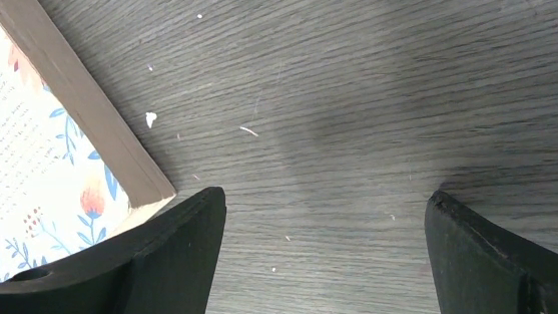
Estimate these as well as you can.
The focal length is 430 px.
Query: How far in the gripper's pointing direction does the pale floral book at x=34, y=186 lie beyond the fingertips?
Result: 4.2 centimeters
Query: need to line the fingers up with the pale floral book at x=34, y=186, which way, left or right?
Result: Left
